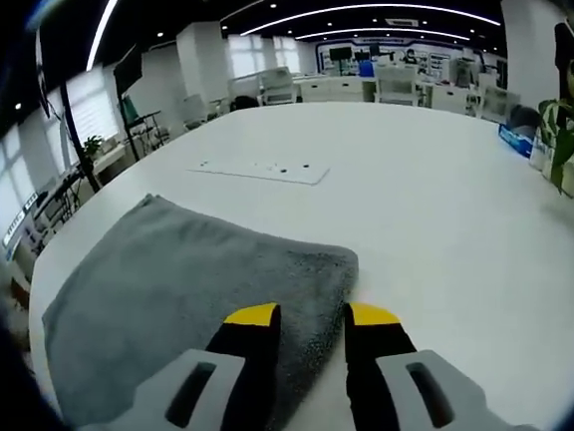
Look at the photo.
range to the point at (x=351, y=210)	0.21 metres
the white table at pixel (x=415, y=198) z-depth	0.20 metres
camera range to the towel at pixel (x=175, y=287)	0.16 metres
closer one (the point at (x=144, y=89), the point at (x=259, y=58))	the point at (x=144, y=89)
